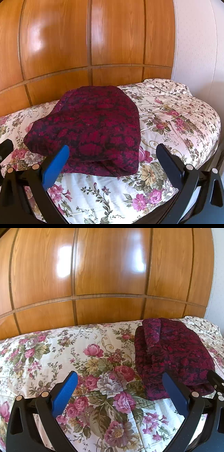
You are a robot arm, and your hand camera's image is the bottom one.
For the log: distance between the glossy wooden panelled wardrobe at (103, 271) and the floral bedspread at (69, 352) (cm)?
around 38.9 cm
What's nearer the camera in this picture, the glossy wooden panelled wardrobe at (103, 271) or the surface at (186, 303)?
the glossy wooden panelled wardrobe at (103, 271)
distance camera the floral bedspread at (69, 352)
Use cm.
around 32.8 cm
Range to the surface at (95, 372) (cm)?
around 26.7 cm
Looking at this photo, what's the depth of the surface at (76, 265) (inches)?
around 15.1 in
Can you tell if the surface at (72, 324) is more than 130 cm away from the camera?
no
